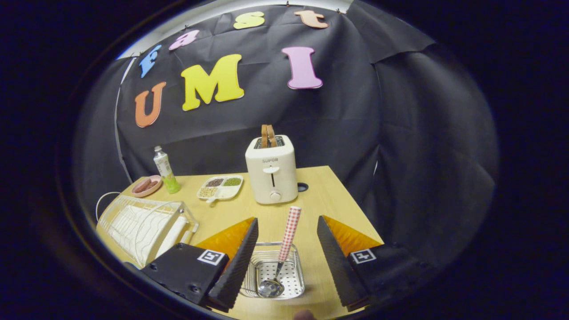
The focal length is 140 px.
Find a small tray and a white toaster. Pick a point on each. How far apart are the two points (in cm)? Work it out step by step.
Small tray: pixel (226, 191), depth ≈ 42.5 cm
White toaster: pixel (271, 162), depth ≈ 32.9 cm
Offset across the image ≈ 19.5 cm
Depth offset = 42.5 - 32.9 = 9.6 cm
Distance = √(offset across the image² + depth offset²) = √(19.5² + 9.6²) = 21.7 cm
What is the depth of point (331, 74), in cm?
55.5
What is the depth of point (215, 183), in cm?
47.9
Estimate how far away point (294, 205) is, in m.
0.376
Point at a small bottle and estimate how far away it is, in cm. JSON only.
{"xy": [166, 169], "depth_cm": 40.1}
